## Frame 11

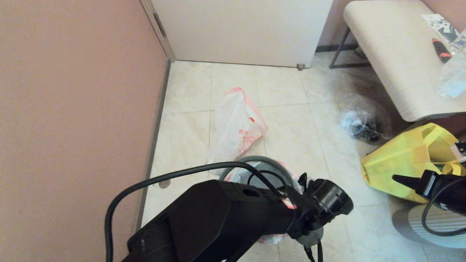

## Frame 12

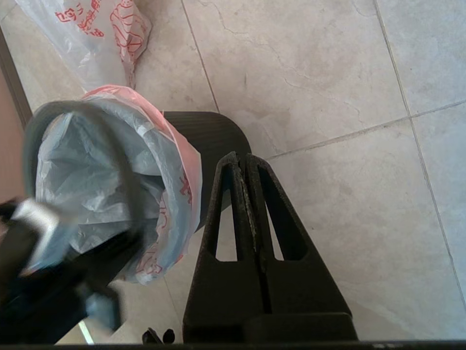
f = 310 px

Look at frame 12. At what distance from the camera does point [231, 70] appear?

22.9 inches

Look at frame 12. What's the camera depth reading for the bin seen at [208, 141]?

19.7 inches

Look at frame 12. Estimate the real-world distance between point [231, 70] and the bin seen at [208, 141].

6.5 inches

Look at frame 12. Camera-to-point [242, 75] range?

22.5 inches

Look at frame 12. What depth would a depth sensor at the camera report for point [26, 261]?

8.6 inches

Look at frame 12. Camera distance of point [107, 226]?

19.4 inches

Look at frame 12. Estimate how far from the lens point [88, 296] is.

10.6 inches

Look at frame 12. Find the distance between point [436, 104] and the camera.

17.7 inches

